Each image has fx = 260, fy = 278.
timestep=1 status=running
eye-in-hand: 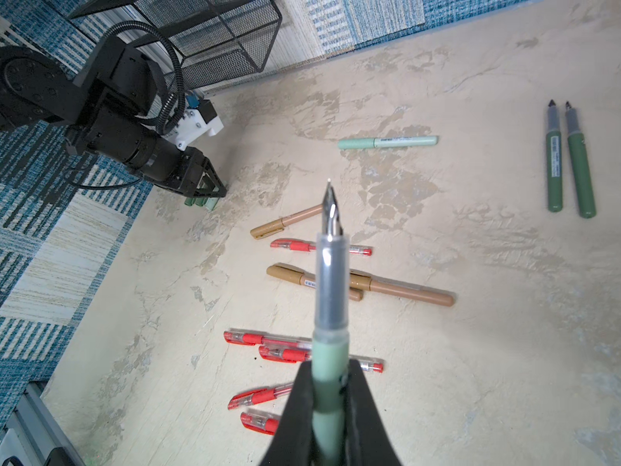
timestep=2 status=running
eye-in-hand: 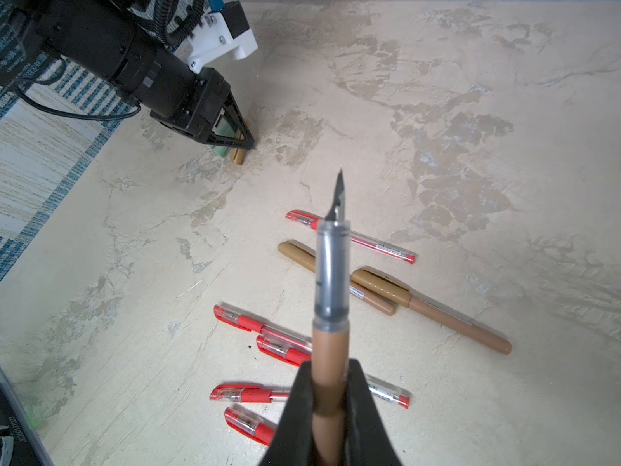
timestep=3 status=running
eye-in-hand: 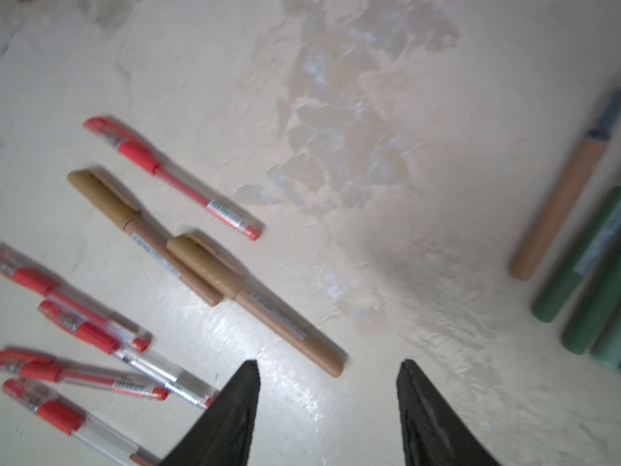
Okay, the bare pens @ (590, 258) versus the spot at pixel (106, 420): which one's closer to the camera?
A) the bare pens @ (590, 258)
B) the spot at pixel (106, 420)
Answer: A
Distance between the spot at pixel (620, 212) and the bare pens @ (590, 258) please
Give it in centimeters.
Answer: 2.8 centimetres
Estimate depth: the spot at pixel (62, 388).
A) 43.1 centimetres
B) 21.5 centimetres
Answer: B
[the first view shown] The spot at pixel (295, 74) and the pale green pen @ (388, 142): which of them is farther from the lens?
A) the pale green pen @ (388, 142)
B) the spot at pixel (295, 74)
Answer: B
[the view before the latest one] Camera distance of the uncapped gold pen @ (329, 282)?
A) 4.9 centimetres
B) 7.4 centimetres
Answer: B
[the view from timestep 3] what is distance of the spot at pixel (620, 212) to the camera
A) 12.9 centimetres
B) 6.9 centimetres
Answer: A
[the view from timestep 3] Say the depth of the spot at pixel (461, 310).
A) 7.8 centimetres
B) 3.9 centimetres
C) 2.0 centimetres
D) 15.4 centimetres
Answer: D
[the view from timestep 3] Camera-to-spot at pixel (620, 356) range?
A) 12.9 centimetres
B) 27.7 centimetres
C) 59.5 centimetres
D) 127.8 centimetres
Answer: A
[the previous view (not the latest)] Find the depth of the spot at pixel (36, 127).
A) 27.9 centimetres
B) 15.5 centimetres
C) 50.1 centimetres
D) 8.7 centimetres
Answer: C
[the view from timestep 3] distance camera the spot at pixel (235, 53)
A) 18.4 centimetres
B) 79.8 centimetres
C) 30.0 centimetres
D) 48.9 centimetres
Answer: A
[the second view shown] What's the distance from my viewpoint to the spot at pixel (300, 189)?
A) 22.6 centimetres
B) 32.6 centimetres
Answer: B
